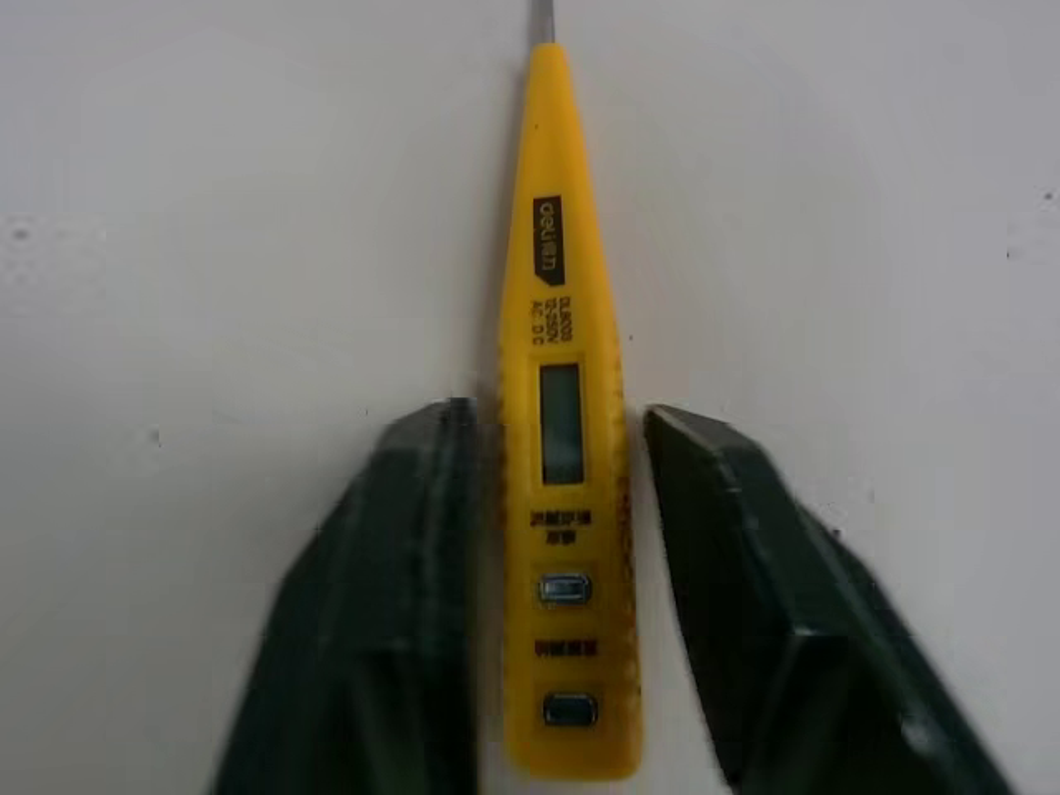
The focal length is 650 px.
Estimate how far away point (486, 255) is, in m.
0.100
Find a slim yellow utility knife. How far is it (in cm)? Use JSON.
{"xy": [572, 669], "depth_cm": 8.6}
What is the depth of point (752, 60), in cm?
11.1
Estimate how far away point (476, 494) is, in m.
0.091
